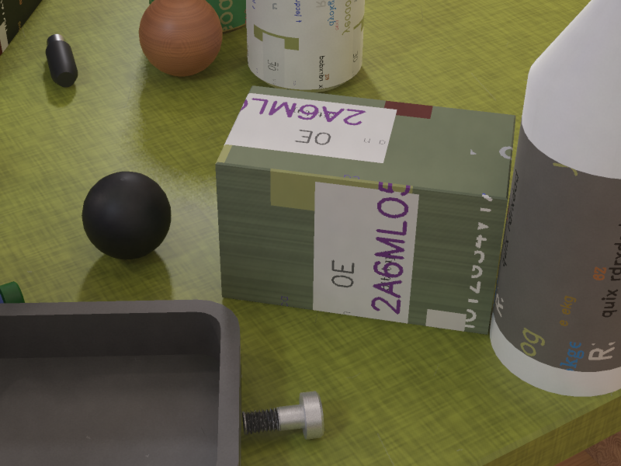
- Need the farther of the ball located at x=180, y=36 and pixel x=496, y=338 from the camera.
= ball located at x=180, y=36
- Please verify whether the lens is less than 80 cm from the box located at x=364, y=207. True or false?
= true
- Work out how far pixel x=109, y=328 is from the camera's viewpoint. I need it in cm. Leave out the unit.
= 47.8
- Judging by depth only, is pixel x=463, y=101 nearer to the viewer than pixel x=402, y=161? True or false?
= false
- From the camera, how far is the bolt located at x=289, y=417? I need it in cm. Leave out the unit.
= 44.8
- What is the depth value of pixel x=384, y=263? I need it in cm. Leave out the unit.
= 49.2
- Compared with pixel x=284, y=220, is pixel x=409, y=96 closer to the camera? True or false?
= false
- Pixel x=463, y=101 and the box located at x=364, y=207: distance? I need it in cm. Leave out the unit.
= 21.4
